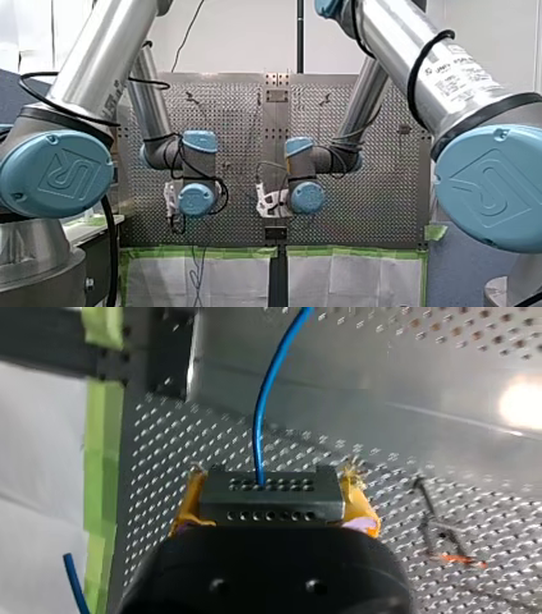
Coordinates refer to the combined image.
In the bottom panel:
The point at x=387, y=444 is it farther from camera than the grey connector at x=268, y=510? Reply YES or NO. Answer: YES
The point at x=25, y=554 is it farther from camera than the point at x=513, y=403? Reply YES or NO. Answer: YES
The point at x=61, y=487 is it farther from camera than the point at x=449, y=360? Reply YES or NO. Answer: YES
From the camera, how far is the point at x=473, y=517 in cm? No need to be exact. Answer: About 43 cm
